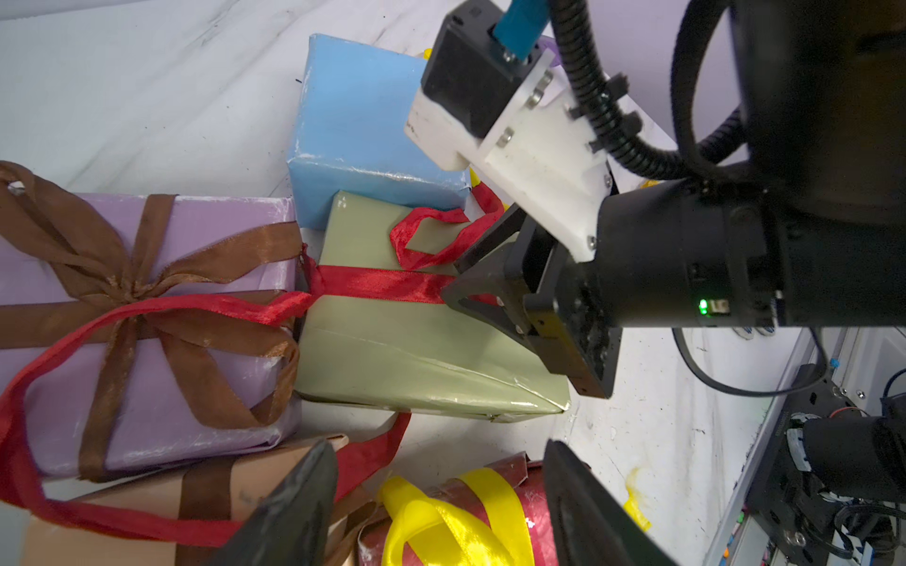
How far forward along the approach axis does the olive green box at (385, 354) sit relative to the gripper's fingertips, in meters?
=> ~0.09 meters.
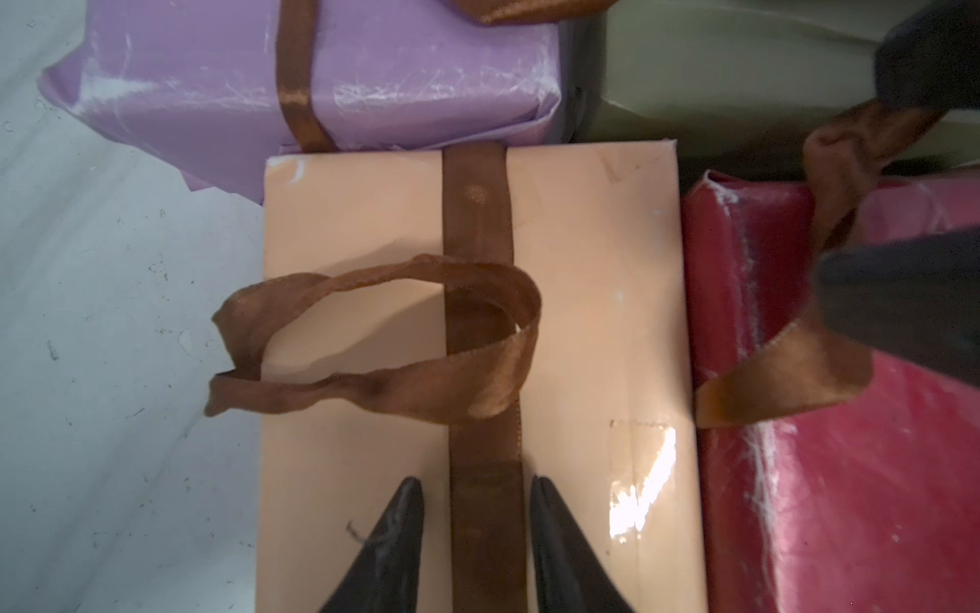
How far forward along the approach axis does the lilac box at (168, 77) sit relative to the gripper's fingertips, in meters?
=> ~0.05 meters.
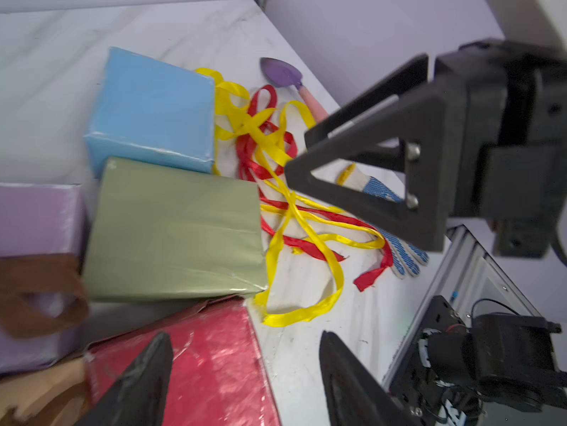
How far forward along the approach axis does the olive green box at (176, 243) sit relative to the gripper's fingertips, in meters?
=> ~0.14 meters.
